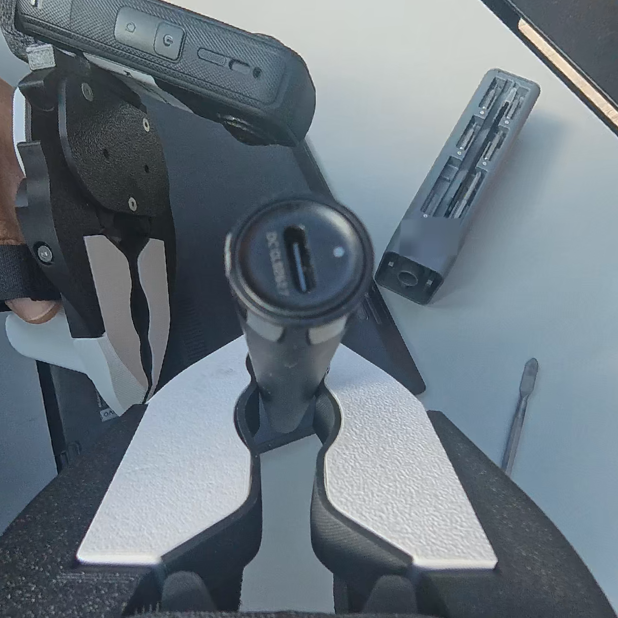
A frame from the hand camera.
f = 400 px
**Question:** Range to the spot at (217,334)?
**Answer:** The spot at (217,334) sits about 244 millimeters away.

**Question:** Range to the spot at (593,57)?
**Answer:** The spot at (593,57) sits about 386 millimeters away.

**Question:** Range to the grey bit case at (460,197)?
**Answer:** The grey bit case at (460,197) sits about 268 millimeters away.

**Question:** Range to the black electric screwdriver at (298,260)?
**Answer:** The black electric screwdriver at (298,260) sits about 47 millimeters away.

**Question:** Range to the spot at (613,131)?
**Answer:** The spot at (613,131) sits about 362 millimeters away.

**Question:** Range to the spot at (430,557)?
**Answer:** The spot at (430,557) sits about 59 millimeters away.

